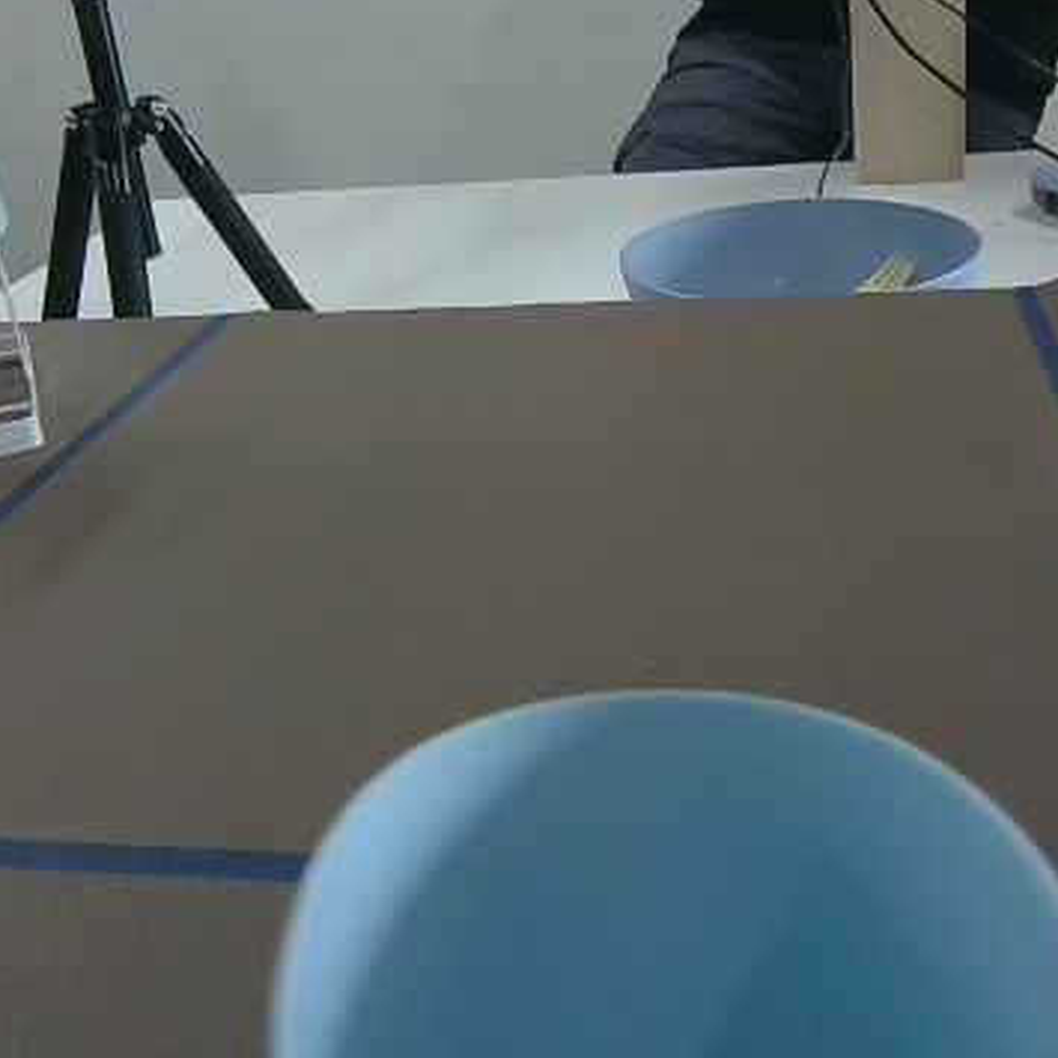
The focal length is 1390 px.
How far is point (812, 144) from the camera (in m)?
1.490
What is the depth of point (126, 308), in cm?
83.4
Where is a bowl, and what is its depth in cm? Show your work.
Position in the image: (815, 242)
Opposite edges: (620, 253), (981, 241)
Apparent span = √((981 - 620)² + (253 - 241)²) = 361 px
Actual span ≈ 19.6 cm
Depth = focal length · actual span / apparent span = 1390 · 19.6 / 361 = 75.5 cm
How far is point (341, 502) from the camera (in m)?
0.505
